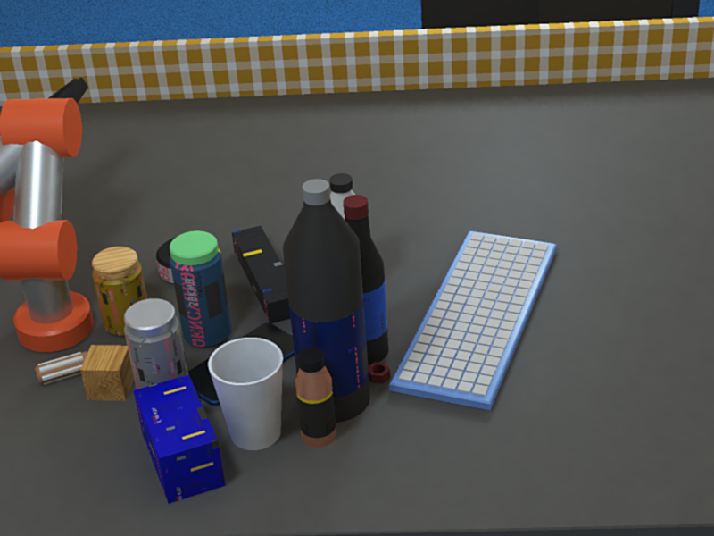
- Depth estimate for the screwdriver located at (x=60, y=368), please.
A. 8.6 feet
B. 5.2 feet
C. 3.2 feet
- B
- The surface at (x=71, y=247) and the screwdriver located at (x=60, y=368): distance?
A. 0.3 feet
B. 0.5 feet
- B
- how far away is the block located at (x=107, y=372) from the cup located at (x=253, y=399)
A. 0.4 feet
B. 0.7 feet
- B
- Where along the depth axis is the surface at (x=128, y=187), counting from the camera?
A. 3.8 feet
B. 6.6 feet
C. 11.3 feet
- B
